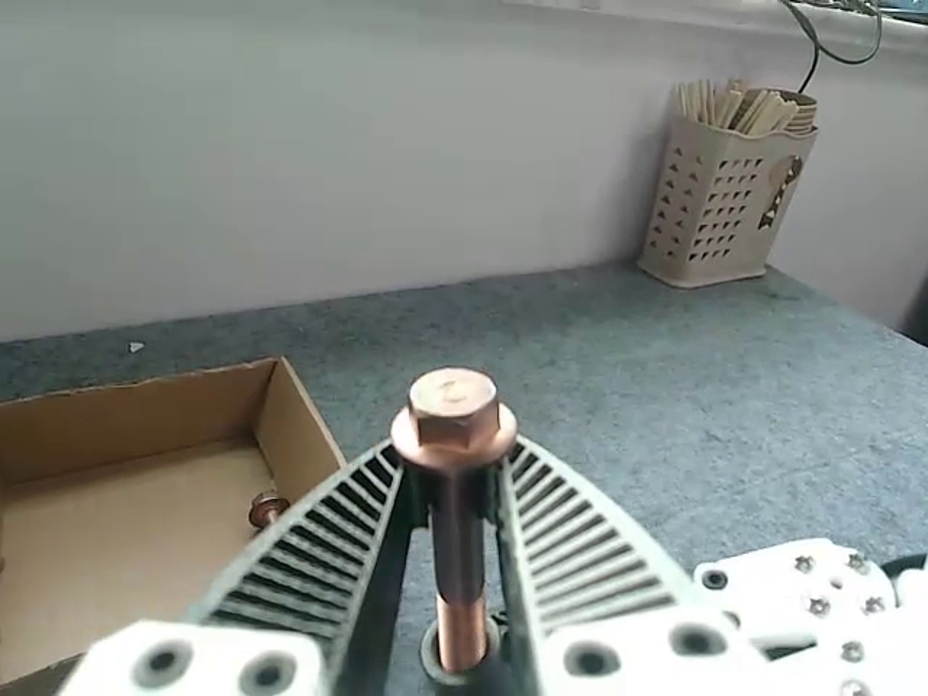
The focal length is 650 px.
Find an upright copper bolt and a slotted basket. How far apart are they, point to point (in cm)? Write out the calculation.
Upright copper bolt: pixel (460, 582), depth ~ 12.8 cm
Slotted basket: pixel (732, 180), depth ~ 61.2 cm
Gap across the image ~ 32.2 cm
Depth gap = 61.2 - 12.8 = 48.4 cm
Distance = sqrt(gap across the image**2 + depth gap**2) = sqrt(32.2**2 + 48.4**2) = 58.1 cm
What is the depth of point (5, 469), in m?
0.327
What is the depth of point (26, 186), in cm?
40.1
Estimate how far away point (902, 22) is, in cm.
65.5
